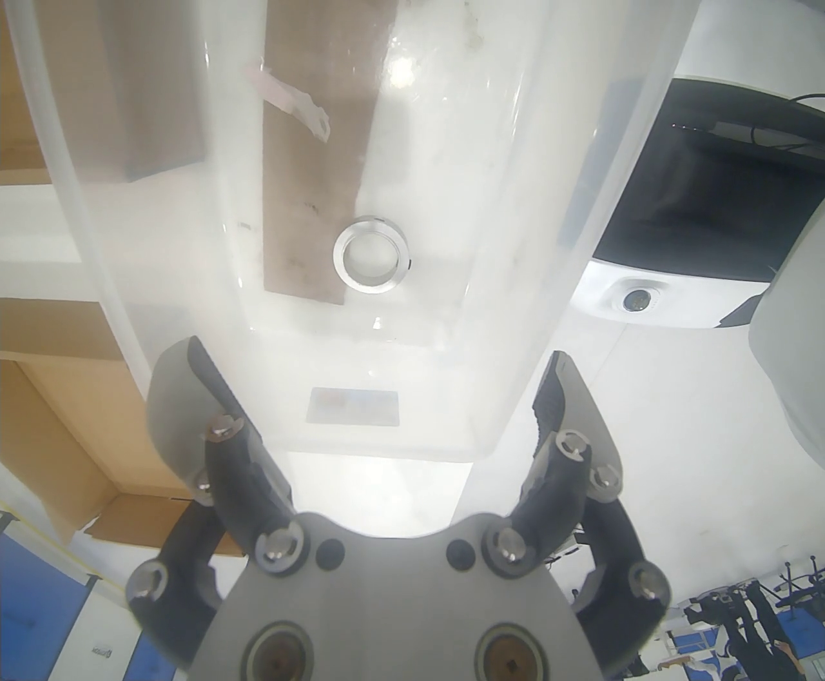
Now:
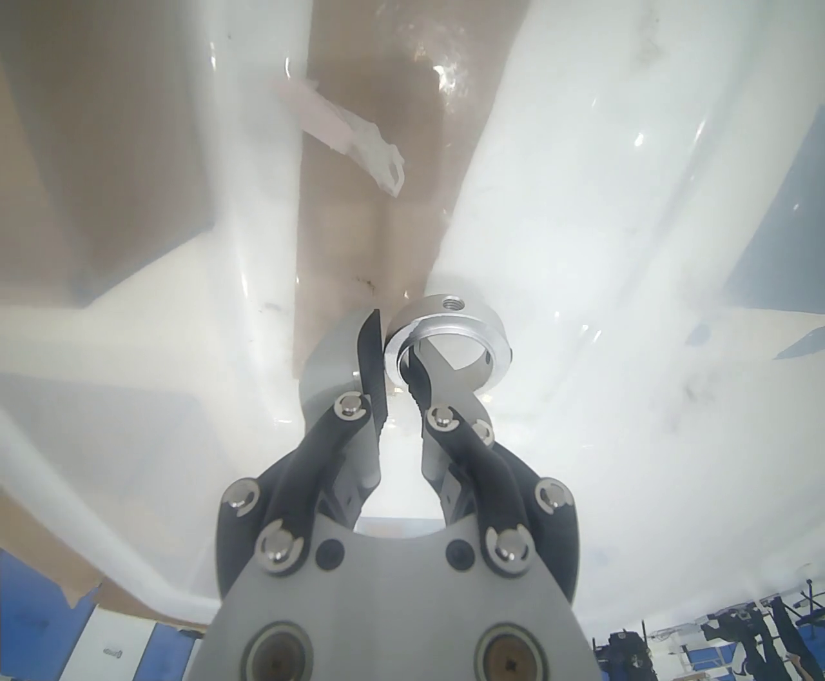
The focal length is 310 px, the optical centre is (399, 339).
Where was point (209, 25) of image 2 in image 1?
[204, 32]
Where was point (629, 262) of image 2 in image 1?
[491, 189]
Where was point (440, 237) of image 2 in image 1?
[359, 171]
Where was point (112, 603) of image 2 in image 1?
[107, 534]
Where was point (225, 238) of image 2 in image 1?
[212, 174]
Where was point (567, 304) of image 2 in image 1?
[454, 222]
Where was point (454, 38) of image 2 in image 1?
[352, 39]
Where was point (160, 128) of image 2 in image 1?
[174, 94]
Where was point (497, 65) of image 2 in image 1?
[381, 55]
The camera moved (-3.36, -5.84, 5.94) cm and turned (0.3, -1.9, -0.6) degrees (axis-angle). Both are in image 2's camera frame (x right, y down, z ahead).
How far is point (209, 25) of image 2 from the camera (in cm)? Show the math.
Same point in image 1: (204, 32)
Lens distortion: too large to triangulate
Estimated depth: about 8.5 cm
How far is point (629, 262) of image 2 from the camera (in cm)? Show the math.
Same point in image 1: (491, 189)
Lens distortion: small
Without the rotation = (491, 189) rotated by (-0.3, 1.9, 0.6) degrees = (504, 190)
Shift in x = 504 - 629 = -125 px
Pixels from centre = 504 - 399 = 105 px
Depth = (focal length * move right - pixels from centre * move ahead) / shift = (310 * (-3.36) - 105 * 5.94) / (-125) = (-1041.6 - 623.7) / (-125) = -1665.3 / (-125) = 13.3 cm
